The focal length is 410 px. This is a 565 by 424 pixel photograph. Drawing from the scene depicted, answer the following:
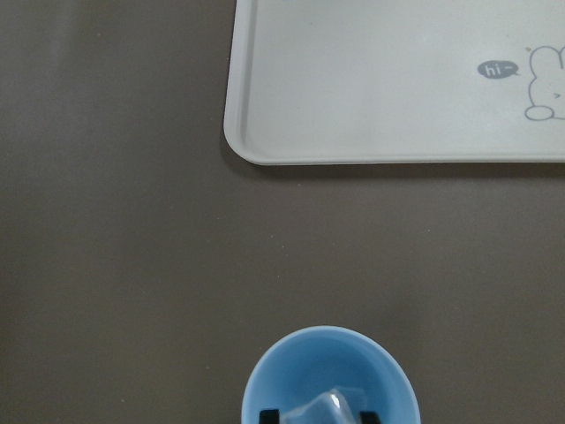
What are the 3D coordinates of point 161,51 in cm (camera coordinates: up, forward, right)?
(13.7, 35.3, -10.5)

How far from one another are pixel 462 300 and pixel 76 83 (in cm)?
35.2

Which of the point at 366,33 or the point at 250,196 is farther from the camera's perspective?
the point at 366,33

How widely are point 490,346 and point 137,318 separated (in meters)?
0.232

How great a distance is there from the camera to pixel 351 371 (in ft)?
0.781

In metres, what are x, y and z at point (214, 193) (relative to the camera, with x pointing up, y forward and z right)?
(0.013, 0.306, -0.052)

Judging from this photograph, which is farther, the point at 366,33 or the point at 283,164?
the point at 366,33

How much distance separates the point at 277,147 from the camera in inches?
12.16

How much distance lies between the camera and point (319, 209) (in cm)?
29.1

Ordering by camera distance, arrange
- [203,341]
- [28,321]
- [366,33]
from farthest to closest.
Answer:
[366,33] > [28,321] > [203,341]

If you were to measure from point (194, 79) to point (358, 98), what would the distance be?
0.136 m

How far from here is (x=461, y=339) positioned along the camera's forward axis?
25.3 centimetres

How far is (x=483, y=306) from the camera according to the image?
10.12 inches

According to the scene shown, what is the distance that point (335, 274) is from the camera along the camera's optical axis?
0.276 metres

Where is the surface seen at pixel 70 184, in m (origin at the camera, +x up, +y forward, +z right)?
(0.021, 0.326, -0.170)

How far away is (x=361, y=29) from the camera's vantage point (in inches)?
13.02

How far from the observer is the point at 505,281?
0.260m

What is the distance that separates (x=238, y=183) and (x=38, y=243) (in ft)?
0.531

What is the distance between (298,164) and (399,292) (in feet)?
0.370

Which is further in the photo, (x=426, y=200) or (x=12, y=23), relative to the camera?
(x=12, y=23)

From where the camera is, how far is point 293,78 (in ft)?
1.069

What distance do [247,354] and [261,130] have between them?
0.538ft

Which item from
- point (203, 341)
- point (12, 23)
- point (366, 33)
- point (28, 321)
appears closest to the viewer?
point (203, 341)
